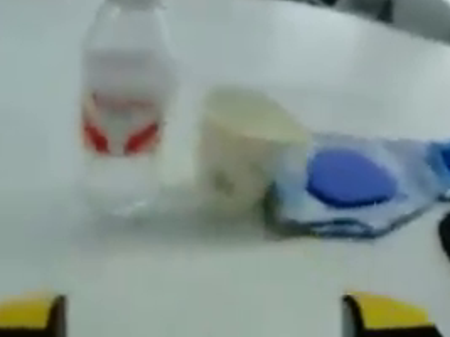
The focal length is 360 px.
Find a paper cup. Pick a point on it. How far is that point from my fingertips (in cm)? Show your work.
Where the fingertips would meet: at (192, 290), depth ~ 12.4 cm
Paper cup: at (246, 127), depth ~ 23.0 cm
Forward = object depth - fingertip depth = 23.0 - 12.4 = 10.6 cm
Right of the fingertips ~ 3.3 cm
Down from the fingertips ~ -6.7 cm
Straight-line distance = sqrt(forward**2 + right**2 + down**2) = sqrt(10.6**2 + 3.3**2 + (-6.7)**2) = 13.0 cm
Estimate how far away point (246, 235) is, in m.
0.264
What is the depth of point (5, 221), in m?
0.226
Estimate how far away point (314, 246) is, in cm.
26.6
